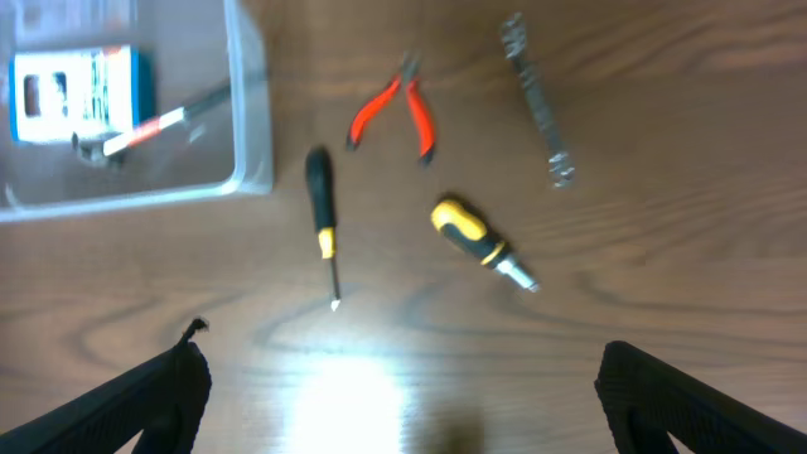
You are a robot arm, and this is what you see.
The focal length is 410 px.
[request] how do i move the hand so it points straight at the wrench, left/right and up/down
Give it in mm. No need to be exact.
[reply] right by 107 millimetres; up by 79 millimetres
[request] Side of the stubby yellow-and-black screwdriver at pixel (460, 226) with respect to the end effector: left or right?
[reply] right
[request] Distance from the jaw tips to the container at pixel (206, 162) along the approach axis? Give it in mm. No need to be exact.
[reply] 323 millimetres
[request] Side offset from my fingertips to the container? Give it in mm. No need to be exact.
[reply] left by 195 millimetres
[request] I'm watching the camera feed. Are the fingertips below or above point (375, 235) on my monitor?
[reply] below
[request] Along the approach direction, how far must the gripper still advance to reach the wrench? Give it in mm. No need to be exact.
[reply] 364 millimetres
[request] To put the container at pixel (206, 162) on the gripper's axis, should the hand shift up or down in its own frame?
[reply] down
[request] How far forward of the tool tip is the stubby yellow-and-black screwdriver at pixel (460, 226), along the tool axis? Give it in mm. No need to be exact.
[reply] 255 millimetres
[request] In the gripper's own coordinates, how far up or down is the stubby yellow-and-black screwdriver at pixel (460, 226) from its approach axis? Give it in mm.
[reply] down by 79 millimetres
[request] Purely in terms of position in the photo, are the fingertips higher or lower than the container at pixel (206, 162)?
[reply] lower
